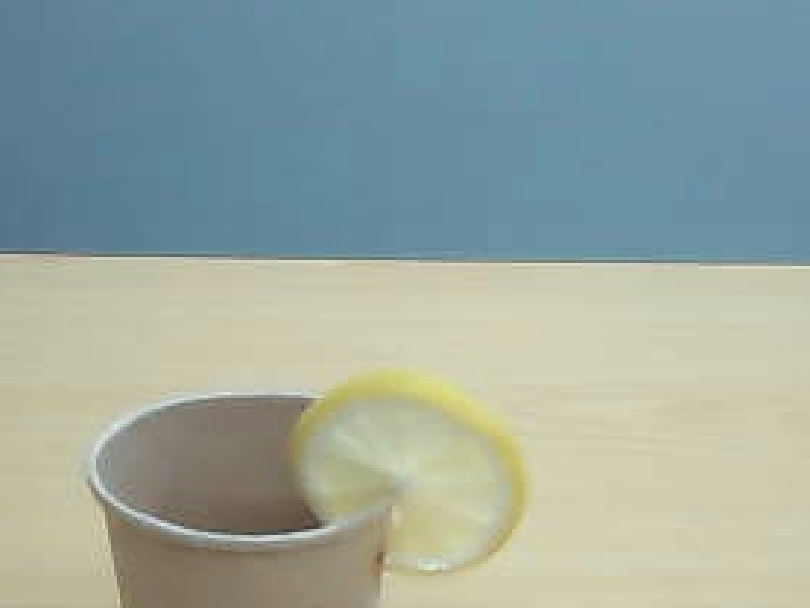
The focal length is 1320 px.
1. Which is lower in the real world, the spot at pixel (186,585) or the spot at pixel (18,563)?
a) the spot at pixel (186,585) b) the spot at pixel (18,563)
b)
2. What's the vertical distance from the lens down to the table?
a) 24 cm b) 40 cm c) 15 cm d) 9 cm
a)
